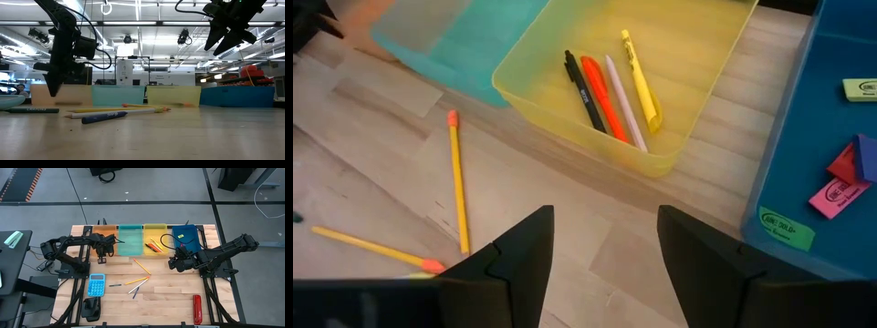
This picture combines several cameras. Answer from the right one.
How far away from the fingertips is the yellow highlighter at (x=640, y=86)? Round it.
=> 23 cm.
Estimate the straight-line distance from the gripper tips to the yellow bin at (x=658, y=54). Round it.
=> 28 cm.
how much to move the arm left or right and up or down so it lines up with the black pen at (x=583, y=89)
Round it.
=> Left: 1 cm, then up: 2 cm.
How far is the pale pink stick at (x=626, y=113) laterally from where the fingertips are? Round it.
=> Right: 3 cm.
